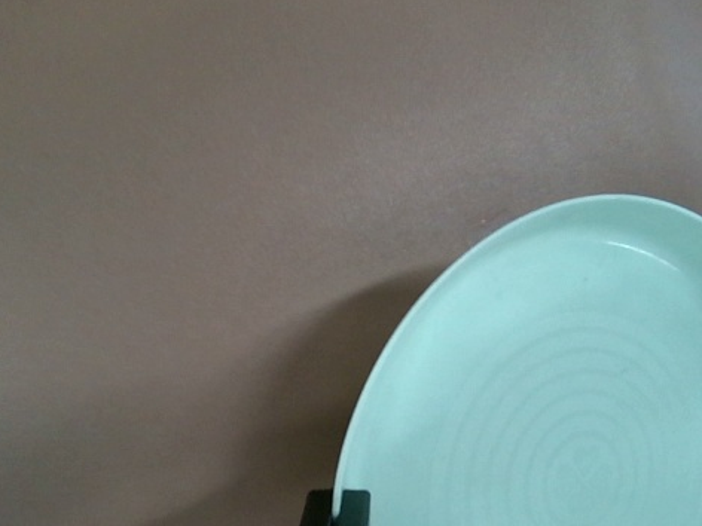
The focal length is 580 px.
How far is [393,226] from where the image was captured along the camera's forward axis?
23.3cm

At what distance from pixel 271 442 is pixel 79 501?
0.224 ft

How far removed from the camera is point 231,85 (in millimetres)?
222

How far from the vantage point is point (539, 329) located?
169 mm

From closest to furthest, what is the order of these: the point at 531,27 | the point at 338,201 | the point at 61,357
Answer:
the point at 61,357, the point at 338,201, the point at 531,27

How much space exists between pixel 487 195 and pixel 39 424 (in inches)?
7.48

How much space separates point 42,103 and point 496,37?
0.586ft

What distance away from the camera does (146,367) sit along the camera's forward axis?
0.677 feet

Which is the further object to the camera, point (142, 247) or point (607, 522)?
point (142, 247)

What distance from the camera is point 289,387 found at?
21.7 cm

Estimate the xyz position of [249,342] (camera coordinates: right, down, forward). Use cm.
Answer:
(-3.8, 3.0, 21.5)

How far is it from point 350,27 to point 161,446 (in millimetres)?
176

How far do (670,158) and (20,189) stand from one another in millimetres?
272

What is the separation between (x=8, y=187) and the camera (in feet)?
0.660

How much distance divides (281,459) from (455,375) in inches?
3.48

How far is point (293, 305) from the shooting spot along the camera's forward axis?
22.1 cm

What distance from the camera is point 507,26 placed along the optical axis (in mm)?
252

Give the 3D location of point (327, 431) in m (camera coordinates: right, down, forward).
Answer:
(-0.009, 0.065, 0.219)

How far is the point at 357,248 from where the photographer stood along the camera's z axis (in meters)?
0.228

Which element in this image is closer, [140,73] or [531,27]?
[140,73]

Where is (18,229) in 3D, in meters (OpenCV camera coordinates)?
(-0.113, -0.011, 0.201)

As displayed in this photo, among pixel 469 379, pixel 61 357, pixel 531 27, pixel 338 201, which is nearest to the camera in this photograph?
pixel 469 379
